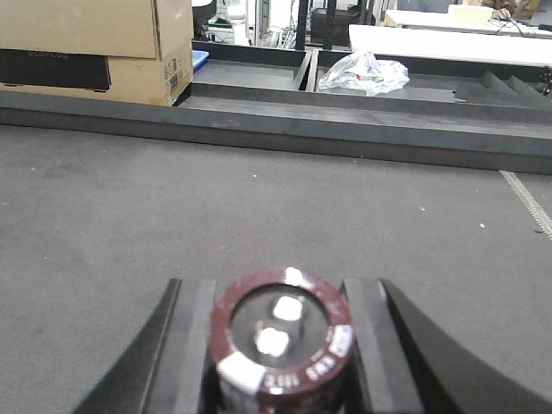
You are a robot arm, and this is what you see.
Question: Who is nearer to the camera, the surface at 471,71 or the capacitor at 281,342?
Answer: capacitor at 281,342

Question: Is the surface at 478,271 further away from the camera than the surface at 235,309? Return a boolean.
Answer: true

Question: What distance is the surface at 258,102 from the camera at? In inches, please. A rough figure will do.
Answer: 46

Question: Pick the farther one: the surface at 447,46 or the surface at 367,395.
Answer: surface at 447,46

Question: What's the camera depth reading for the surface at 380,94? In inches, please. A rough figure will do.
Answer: 58

